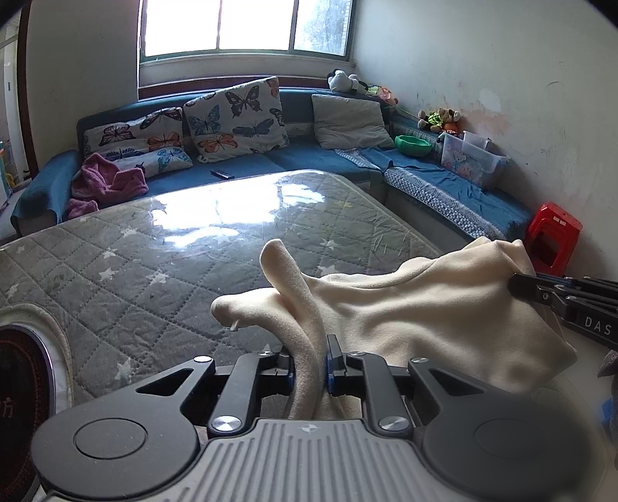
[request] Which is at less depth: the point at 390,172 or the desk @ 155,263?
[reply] The desk @ 155,263
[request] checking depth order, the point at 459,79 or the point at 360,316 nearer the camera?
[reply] The point at 360,316
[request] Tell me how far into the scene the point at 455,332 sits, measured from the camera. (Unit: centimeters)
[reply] 17.6 cm
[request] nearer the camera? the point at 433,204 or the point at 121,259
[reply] The point at 121,259
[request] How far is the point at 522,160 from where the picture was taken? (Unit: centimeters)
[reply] 140.4 cm
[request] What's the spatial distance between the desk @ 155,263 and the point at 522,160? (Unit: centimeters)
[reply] 206.4 cm
